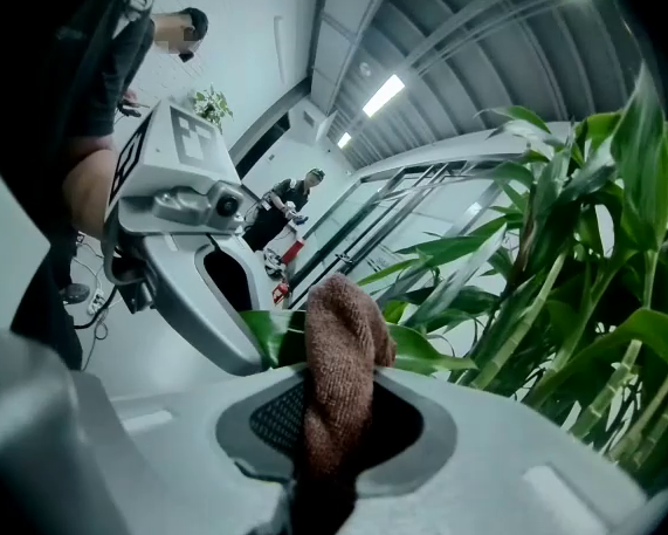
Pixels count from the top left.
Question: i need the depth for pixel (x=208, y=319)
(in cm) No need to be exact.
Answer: About 8 cm.

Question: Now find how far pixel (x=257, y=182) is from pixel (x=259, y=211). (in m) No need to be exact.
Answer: They're about 2.80 m apart.

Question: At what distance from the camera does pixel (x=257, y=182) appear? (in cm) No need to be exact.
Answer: Estimated at 404 cm.

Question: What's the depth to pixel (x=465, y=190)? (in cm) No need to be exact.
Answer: Looks like 112 cm.

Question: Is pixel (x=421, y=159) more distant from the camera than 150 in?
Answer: No

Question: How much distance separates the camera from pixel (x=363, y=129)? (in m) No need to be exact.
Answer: About 3.22 m from the camera.

